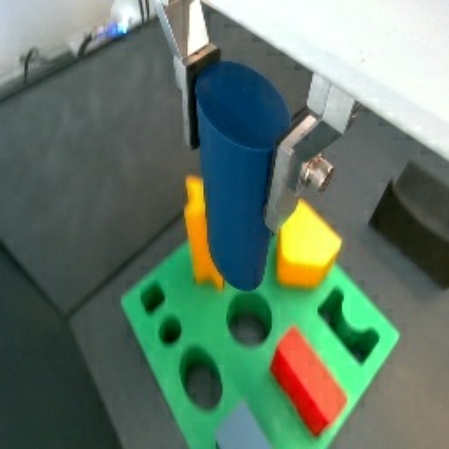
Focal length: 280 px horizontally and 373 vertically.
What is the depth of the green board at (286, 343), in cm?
30.9
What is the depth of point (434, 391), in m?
0.320
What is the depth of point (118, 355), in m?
0.351
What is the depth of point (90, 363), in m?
0.347
